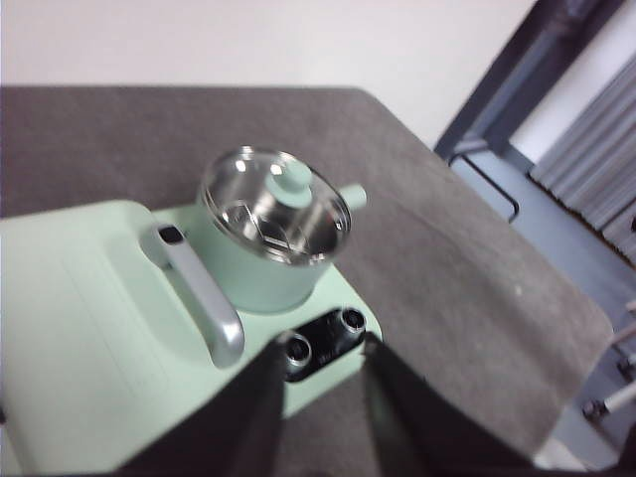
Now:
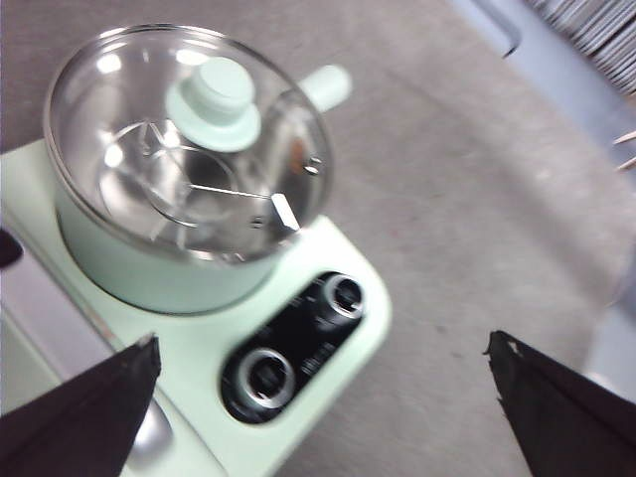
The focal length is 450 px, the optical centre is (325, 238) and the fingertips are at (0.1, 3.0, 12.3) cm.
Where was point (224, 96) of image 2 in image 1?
[297, 178]
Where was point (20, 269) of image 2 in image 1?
[182, 246]
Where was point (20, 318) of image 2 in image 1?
[182, 268]
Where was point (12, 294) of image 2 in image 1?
[177, 254]
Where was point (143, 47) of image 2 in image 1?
[256, 161]
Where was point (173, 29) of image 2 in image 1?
[274, 152]
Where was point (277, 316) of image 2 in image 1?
[307, 324]
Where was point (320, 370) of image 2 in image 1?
[329, 363]
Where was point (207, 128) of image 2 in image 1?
[285, 194]
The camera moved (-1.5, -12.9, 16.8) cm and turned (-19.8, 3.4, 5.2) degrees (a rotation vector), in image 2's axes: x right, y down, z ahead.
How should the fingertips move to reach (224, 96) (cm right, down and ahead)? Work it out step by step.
In image 1: (297, 178)
Lens distortion: small
Corrected for the turn = (297, 178) rotated by (19.8, -3.4, -5.2) degrees = (251, 9)
Disparity in y = 9 - 96 = -87 px
Pixels from centre = 9 - 238 = -229 px
Depth = (focal length * move down - pixels from centre * move ahead) / disparity = (450 * (-12.9) - (-229) * 16.8) / (-87) = (-5805 - (-3847.2)) / (-87) = -1957.8 / (-87) = 22.5 cm
Right of the camera = (x - centre x) * depth / focal length = (224 - 325) * 22.5 / 450 = -5.0 cm
Down from the camera = (y - centre y) * depth / focal length = (96 - 238) * 22.5 / 450 = -7.1 cm
From the fingertips = (right, down, depth) - fingertips = (-5.0, -7.1, 22.5) - (0.1, 3.0, 12.3) = (-5.1, -10.1, 10.2) cm
If I closed now, would that point be between the fingertips? no
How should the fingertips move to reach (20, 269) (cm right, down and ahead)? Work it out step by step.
In image 1: (182, 246)
Lens distortion: small
Corrected for the turn = (182, 246) rotated by (19.8, -3.4, -5.2) degrees = (138, 99)
Disparity in y = 99 - 269 = -170 px
Pixels from centre = 99 - 238 = -139 px
Depth = (focal length * move down - pixels from centre * move ahead) / disparity = (450 * (-12.9) - (-139) * 16.8) / (-170) = (-5805 - (-2335.2)) / (-170) = -3469.8 / (-170) = 20.4 cm
Right of the camera = (x - centre x) * depth / focal length = (20 - 325) * 20.4 / 450 = -13.8 cm
Down from the camera = (y - centre y) * depth / focal length = (269 - 238) * 20.4 / 450 = 1.4 cm
From the fingertips = (right, down, depth) - fingertips = (-13.8, 1.4, 20.4) - (0.1, 3.0, 12.3) = (-13.9, -1.6, 8.1) cm
If I closed now, would that point be between the fingertips? no
